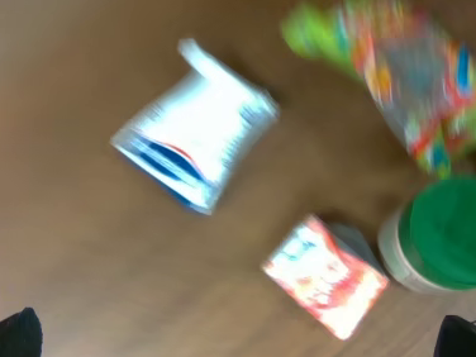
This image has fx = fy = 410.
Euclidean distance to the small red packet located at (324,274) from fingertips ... 0.21 metres
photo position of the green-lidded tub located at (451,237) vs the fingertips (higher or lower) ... higher
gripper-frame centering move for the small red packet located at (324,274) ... right 0.06 metres; down 0.11 metres
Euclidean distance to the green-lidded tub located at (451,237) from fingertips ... 0.19 metres
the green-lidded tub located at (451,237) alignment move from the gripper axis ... right 0.12 metres; down 0.06 metres
